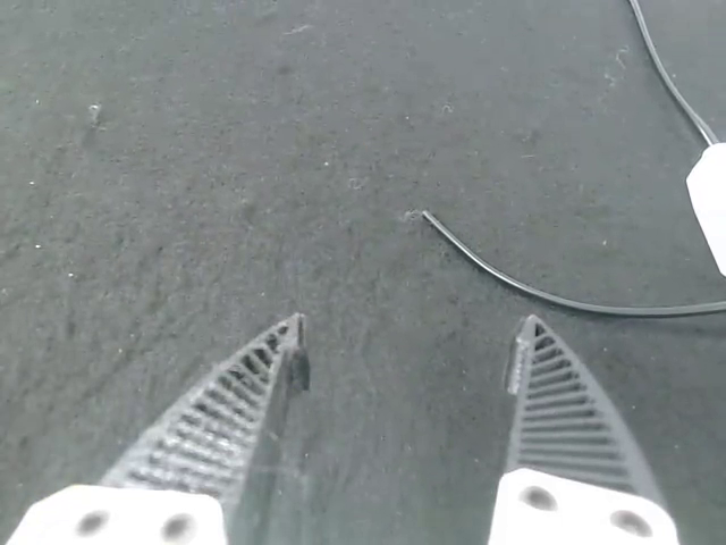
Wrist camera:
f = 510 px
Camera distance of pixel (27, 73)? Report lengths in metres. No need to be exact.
The camera sees pixel (27, 73) at a depth of 0.29 m.

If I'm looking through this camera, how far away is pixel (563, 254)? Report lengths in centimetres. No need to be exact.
Pixel (563, 254) has a depth from the camera of 21 cm.

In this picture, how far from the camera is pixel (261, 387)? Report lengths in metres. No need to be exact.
Measured from the camera, pixel (261, 387) is 0.11 m away.

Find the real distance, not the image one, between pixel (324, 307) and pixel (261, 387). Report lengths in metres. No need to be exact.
The direct distance between pixel (324, 307) and pixel (261, 387) works out to 0.10 m.

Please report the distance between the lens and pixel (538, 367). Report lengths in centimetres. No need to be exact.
Seen from the camera, pixel (538, 367) lies at a depth of 11 cm.

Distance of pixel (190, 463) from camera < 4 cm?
no

